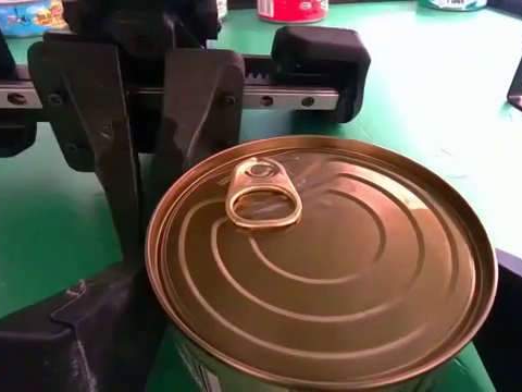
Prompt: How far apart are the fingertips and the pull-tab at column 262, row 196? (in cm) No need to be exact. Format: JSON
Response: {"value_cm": 3}

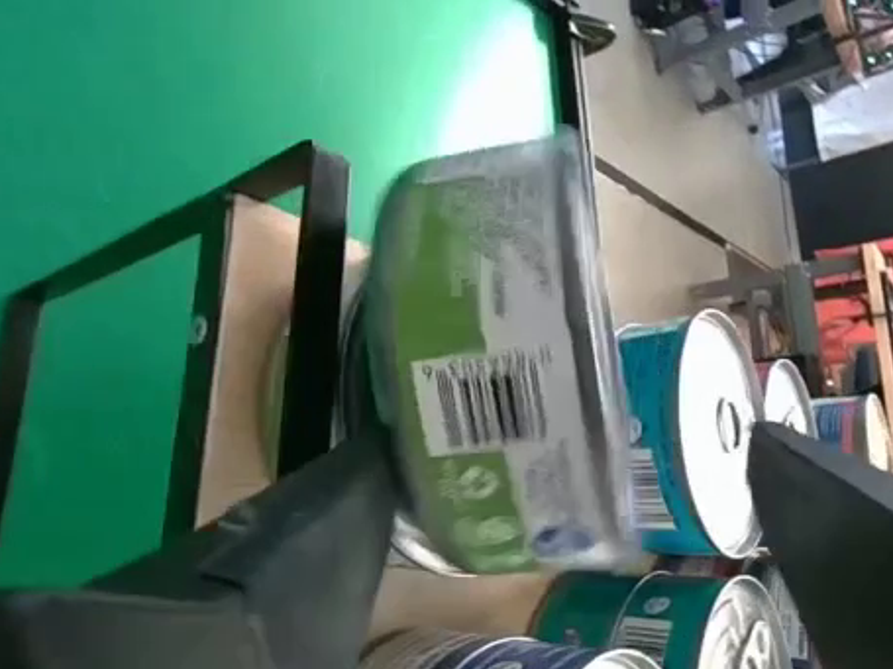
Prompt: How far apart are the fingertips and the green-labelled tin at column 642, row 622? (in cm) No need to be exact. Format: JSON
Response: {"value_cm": 11}

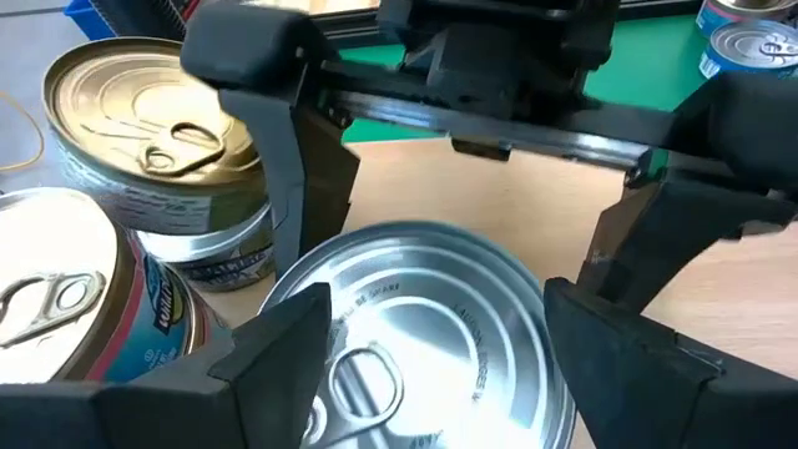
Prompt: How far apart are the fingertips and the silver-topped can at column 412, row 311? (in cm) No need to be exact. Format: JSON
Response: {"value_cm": 2}

